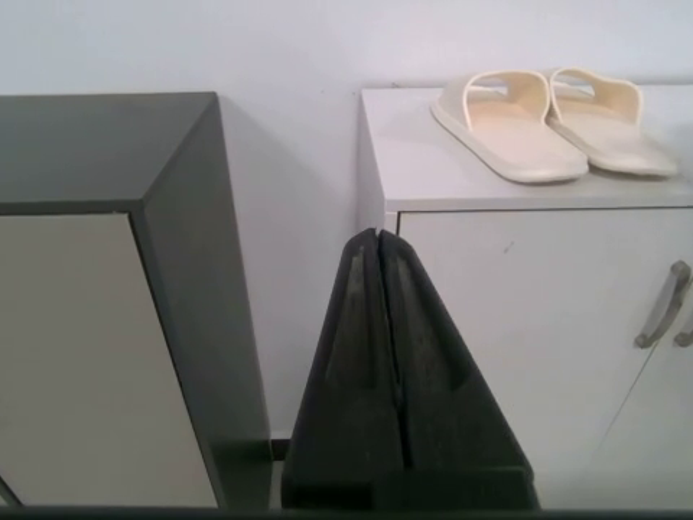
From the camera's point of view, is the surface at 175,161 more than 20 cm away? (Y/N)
Y
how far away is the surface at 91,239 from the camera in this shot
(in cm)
37.7 cm
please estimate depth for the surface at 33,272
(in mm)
397 mm
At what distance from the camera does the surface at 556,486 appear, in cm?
68.7 cm
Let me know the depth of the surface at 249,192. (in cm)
72.7 cm
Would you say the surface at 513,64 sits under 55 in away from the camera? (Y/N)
Y
